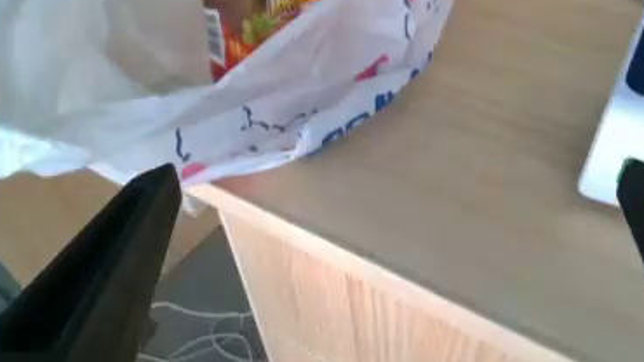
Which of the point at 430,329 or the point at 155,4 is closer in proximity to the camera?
the point at 430,329

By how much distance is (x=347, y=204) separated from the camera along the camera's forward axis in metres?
0.281

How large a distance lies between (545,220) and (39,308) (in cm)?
23.1

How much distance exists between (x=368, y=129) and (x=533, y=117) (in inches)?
3.64

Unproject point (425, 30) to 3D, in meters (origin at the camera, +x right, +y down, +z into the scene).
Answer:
(0.058, -0.084, 0.318)

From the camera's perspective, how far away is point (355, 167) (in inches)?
11.69

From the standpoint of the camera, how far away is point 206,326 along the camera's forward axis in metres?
1.276

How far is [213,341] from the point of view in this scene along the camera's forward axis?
125.1cm

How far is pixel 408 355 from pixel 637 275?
0.392 ft

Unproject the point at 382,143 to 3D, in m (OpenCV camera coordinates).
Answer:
(0.032, -0.020, 0.307)

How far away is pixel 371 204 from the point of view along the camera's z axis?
27.9 cm

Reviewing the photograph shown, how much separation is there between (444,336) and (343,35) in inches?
6.20

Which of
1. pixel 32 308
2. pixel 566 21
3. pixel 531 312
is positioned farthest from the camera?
pixel 566 21

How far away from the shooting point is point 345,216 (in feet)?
0.904

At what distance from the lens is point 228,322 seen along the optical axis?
126.8 centimetres

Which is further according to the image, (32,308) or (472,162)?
(472,162)

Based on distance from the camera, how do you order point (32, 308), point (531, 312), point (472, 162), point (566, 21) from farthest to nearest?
point (566, 21)
point (472, 162)
point (531, 312)
point (32, 308)

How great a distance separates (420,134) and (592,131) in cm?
9.3

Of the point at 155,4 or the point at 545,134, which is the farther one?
the point at 155,4

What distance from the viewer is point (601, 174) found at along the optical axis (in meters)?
0.247

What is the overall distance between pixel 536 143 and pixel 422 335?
118 mm

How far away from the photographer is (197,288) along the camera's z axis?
1338mm

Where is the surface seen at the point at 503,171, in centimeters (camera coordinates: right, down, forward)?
(9.3, -0.5, 28.4)
